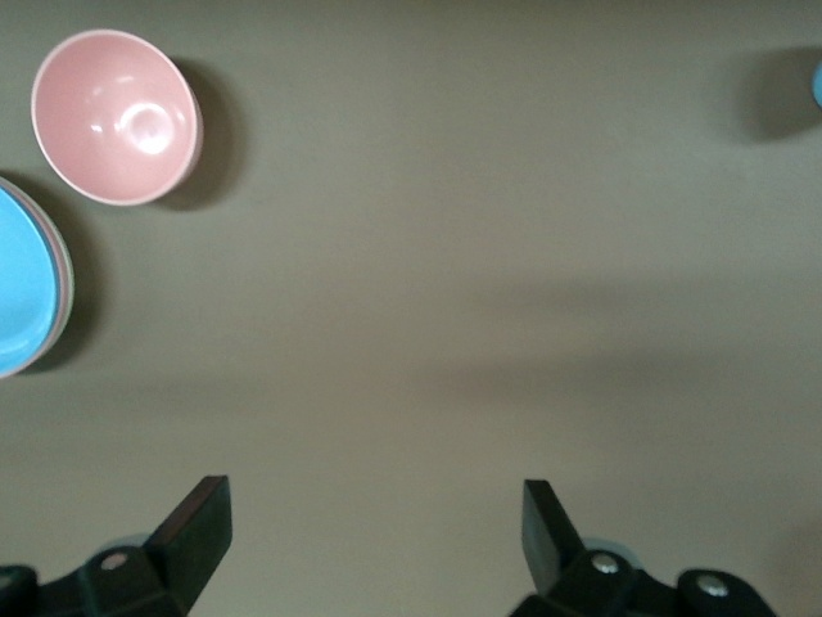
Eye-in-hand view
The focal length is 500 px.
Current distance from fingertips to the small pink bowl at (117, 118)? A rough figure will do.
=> 0.45m
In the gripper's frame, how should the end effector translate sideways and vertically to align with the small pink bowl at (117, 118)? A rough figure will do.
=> left 0.25m, up 0.20m
